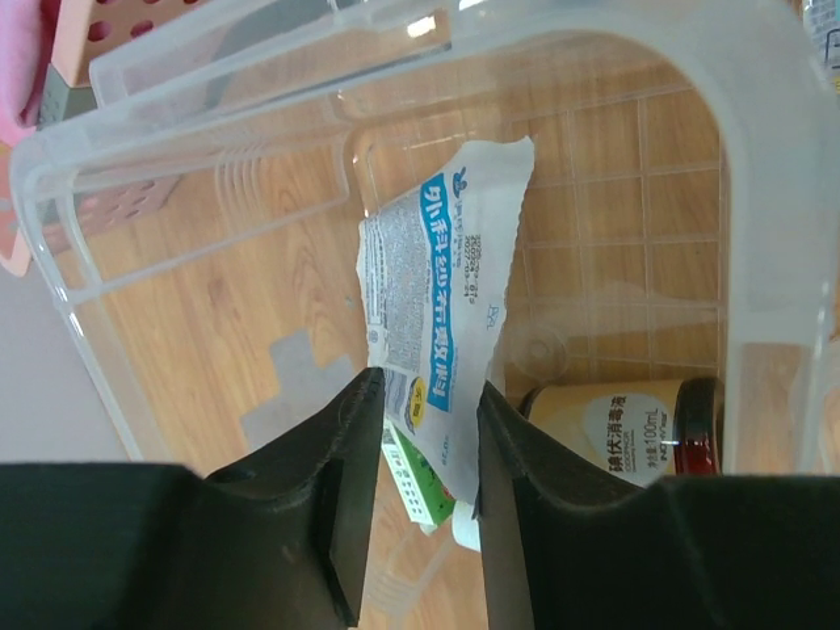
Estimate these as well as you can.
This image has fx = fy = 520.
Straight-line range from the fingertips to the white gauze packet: 38 millimeters.
